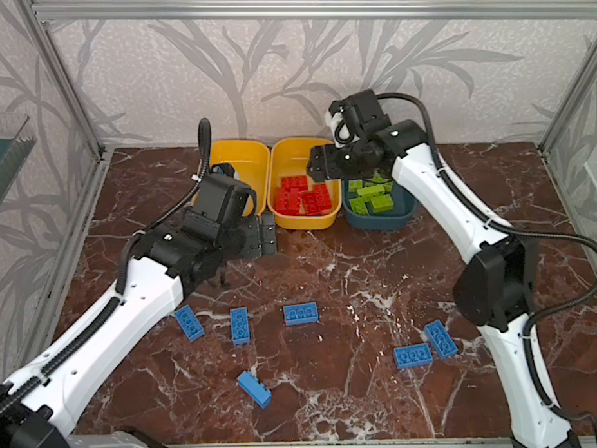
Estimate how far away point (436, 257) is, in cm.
102.2
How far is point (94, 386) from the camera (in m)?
0.457
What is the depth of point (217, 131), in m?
1.240
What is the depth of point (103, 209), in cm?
111.3
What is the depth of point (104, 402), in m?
0.838
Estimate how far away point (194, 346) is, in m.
0.897
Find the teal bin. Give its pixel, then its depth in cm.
(392, 220), 107.7 cm
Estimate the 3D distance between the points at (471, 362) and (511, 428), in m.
0.193
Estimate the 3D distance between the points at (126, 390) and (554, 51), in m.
1.127
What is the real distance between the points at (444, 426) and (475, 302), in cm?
32.3
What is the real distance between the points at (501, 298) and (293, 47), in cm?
69.4
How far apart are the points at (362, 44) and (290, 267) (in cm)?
51.5
